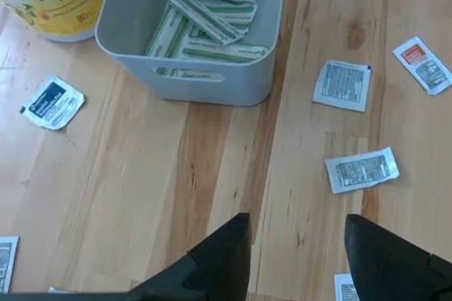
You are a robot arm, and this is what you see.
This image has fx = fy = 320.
Q: need width of the small white packet @ (343, 81)
Give it in centimetres.
A: 5
Q: At what distance from the camera does the small white packet @ (343, 81) appear in centimetres?
A: 31
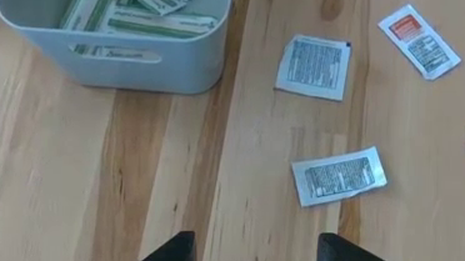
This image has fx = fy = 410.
Q: At what distance from the camera does the small white packet @ (406, 29) appear in centimetres?
A: 31
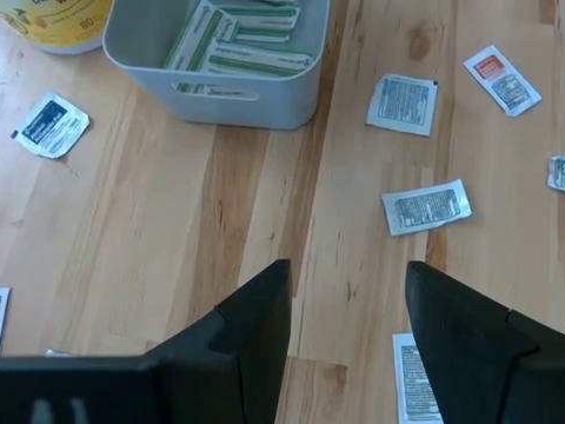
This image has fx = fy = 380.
Q: At what distance from the camera does the small white packet @ (490, 68) appear in centimetres?
A: 31
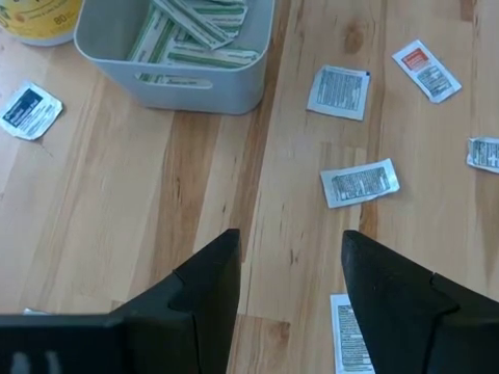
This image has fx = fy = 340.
Q: At what distance from the camera does the small white packet @ (416, 60) appear in centimetres?
A: 31
